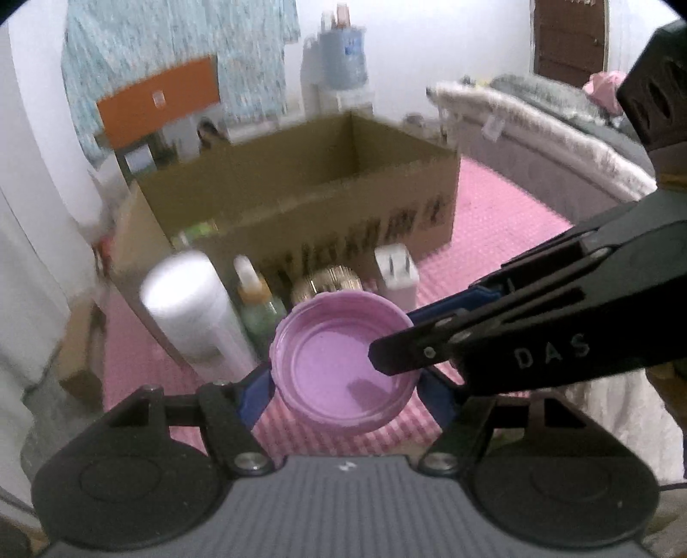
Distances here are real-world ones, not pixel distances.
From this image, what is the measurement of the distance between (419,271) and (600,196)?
1.700 ft

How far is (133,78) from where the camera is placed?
117.9cm

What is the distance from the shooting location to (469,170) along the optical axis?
0.484 metres

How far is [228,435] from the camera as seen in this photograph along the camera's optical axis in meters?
0.071

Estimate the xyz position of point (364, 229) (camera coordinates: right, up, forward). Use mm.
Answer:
(17, 57, 277)

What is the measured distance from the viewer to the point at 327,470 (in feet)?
0.195

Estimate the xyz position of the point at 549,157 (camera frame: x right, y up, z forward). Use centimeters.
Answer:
(46.4, 31.1, 57.3)

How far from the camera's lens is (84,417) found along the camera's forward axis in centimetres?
73.4

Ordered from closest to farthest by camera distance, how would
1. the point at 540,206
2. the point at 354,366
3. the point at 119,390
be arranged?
the point at 354,366
the point at 119,390
the point at 540,206

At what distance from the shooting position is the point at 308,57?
1581 millimetres

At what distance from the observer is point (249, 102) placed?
5.316 ft

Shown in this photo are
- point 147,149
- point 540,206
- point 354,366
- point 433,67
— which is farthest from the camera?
point 433,67

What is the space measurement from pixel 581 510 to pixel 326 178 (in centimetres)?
48.6

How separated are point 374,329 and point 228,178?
0.337 meters

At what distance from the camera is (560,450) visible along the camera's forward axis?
0.182 feet

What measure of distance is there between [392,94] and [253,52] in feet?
3.343

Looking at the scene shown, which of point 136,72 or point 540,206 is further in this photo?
point 136,72

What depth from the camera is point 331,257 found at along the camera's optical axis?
0.281 m

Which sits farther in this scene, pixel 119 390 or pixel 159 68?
pixel 159 68

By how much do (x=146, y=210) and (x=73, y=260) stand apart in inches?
51.52

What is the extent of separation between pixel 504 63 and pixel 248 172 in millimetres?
3002

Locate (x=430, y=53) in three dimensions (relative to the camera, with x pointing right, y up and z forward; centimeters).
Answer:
(62.4, 178.8, 182.4)

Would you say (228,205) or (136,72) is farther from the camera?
(136,72)
